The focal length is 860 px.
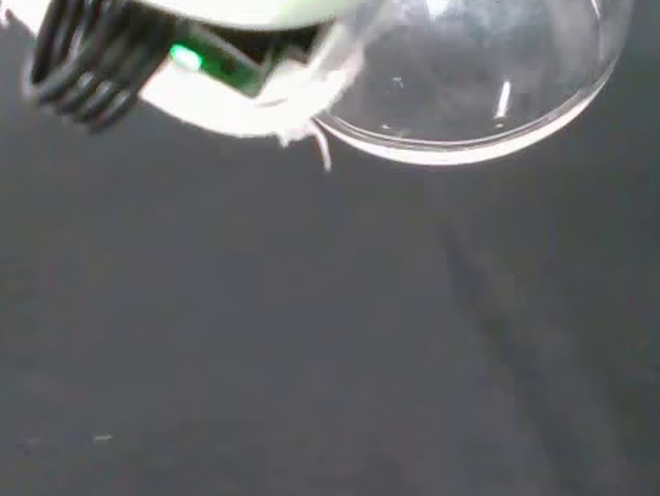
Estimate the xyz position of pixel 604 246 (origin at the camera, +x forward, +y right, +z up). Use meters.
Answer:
(0.302, 0.097, 0.001)

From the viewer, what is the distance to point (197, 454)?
0.274 meters

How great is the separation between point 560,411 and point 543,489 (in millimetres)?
26

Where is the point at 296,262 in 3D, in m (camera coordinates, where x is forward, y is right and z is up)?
(0.321, -0.013, -0.005)

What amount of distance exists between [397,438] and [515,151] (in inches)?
5.28

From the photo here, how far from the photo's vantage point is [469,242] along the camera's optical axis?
314 mm

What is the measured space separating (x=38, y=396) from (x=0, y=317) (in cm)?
4.4

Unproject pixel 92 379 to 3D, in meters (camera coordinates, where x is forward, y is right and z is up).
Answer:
(0.300, -0.081, -0.045)

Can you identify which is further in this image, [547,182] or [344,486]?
[547,182]

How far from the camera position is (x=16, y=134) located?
1.316 ft

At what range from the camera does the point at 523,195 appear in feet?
1.066

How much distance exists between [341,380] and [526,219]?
9.4 cm

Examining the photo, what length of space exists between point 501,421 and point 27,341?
0.170 m

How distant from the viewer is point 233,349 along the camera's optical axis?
29.9 cm

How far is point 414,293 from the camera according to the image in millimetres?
302

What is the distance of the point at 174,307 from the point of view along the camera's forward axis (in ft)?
1.038

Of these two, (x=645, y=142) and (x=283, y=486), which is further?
(x=645, y=142)

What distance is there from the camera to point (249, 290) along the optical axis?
1.035 ft

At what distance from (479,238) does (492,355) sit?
52 millimetres

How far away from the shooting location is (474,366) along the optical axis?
0.914 feet
